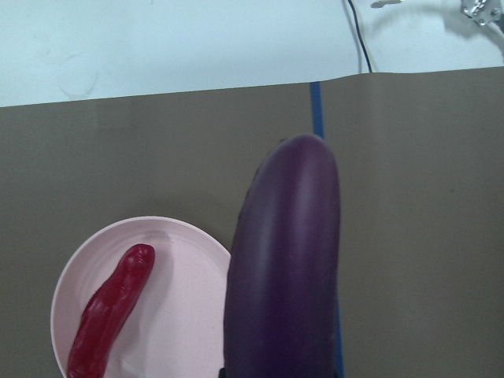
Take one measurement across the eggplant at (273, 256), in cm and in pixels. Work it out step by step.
Real span ≈ 3.9 cm
Edges: (230, 255), (338, 258)
Apparent span = sqrt((338 - 230)^2 + (258 - 255)^2) = 108 px
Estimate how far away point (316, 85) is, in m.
0.363
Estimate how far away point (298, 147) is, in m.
0.141
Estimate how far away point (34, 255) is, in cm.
38.8
